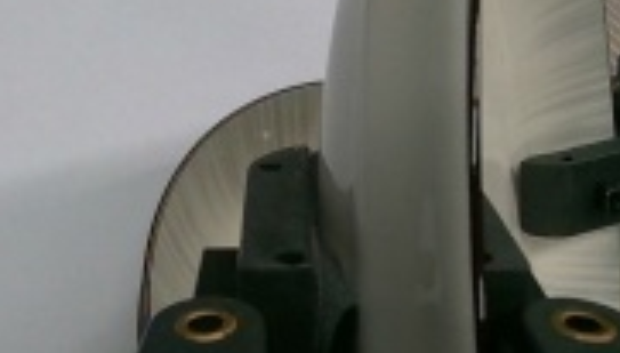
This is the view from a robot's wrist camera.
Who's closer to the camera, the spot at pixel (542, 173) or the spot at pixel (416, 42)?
The spot at pixel (416, 42)
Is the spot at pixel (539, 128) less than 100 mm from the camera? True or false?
False
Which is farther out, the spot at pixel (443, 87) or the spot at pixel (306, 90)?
The spot at pixel (306, 90)
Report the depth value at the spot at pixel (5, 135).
231 mm
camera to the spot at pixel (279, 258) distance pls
86 mm
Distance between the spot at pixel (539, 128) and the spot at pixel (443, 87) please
143 mm
